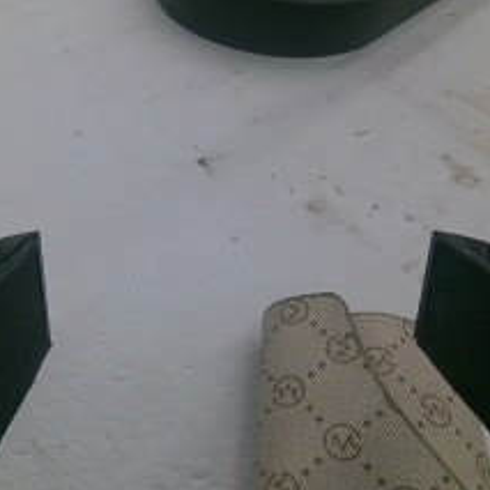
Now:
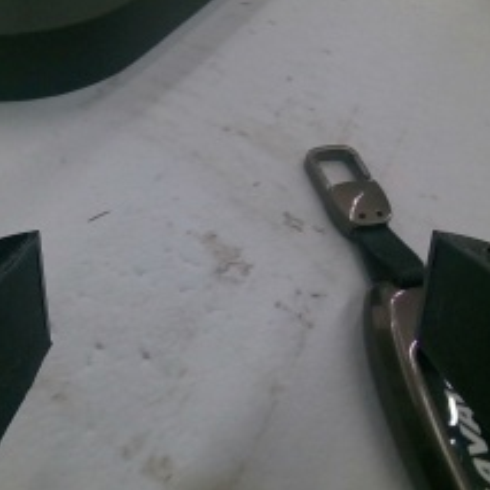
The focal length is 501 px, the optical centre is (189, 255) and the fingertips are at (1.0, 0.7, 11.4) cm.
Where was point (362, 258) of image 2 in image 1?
out of view
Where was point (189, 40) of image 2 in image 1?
[411, 33]
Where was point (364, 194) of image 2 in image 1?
out of view
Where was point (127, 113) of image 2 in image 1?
[372, 75]
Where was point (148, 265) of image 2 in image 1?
[403, 167]
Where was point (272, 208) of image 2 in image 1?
out of view
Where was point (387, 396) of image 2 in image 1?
out of view
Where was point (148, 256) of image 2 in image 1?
[402, 161]
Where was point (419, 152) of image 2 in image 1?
out of view
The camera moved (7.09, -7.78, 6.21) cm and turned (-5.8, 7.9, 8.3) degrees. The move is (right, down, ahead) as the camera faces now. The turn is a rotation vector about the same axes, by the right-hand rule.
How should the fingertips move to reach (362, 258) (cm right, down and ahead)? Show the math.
Same point in image 1: out of view, so can't triangulate
Depth ≈ 17.9 cm
Right of the camera = (x − centre x) × depth ÷ focal length = (362 − 189) × 17.9 ÷ 501 = 6.2 cm
Down from the camera = (y − centre y) × depth ÷ focal length = (258 − 255) × 17.9 ÷ 501 = 0.1 cm
From the fingertips = (right, down, depth) − fingertips = (6.2, 0.1, 17.9) − (1.0, 0.7, 11.4) = (5.2, -0.6, 6.5) cm
Would the fingertips close on that exact spot? no
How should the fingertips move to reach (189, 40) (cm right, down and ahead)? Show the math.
Same point in image 1: (411, 33)
Lens distortion: small
With the camera's turn undone = (411, 33) rotated by (5.8, -7.9, -8.3) degrees = (305, -44)
Shift in x = 305 − 189 = 116 px
Pixels from centre = 305 − 189 = 116 px
Depth = (focal length × move right − pixels from centre × move ahead) ÷ shift = (501 × 7.09 − 116 × 6.21) ÷ 116 = (3552.09 − 720.36) ÷ 116 = 2831.73 ÷ 116 = 24.4 cm
Right of the camera = (x − centre x) × depth ÷ focal length = (189 − 189) × 24.4 ÷ 501 = 0.0 cm
Down from the camera = (y − centre y) × depth ÷ focal length = (40 − 255) × 24.4 ÷ 501 = -10.5 cm
From the fingertips = (right, down, depth) − fingertips = (0.0, -10.5, 24.4) − (1.0, 0.7, 11.4) = (-1.0, -11.2, 13.0) cm
Would the fingertips close on that exact spot? no
